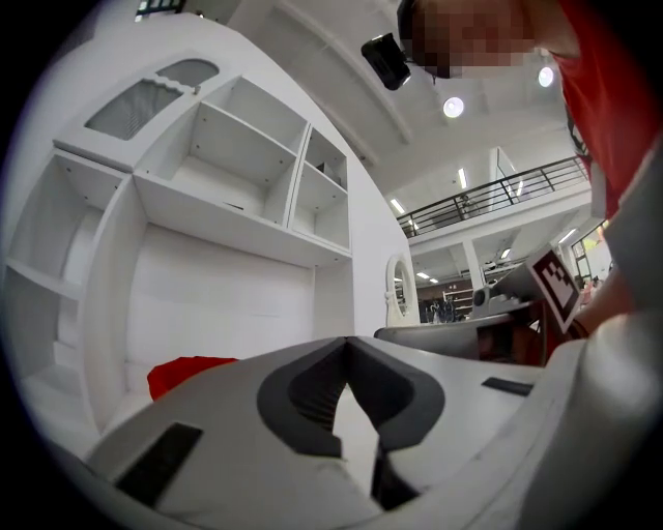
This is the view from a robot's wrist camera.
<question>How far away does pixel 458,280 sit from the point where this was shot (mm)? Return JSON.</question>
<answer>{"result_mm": 5097}</answer>
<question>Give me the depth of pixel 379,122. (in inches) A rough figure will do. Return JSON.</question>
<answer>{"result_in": 121}</answer>
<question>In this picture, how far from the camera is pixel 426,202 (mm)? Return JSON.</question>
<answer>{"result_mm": 4500}</answer>
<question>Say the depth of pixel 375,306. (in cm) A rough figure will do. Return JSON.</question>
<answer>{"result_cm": 104}</answer>
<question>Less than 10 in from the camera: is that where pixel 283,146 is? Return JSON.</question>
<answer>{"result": false}</answer>
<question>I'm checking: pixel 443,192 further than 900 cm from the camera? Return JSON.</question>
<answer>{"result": false}</answer>
